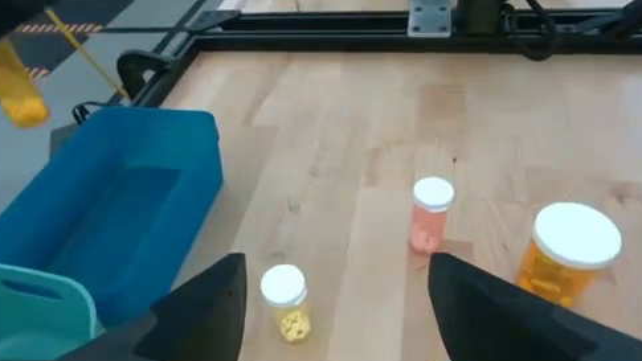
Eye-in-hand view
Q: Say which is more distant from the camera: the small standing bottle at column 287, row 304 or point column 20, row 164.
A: point column 20, row 164
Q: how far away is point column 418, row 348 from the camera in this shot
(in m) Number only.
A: 0.277
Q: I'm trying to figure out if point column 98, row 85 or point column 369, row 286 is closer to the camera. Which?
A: point column 369, row 286
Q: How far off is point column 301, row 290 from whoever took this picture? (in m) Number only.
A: 0.246
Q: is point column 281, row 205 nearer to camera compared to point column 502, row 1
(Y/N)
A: Y
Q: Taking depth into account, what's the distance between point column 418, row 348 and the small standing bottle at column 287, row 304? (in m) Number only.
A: 0.097
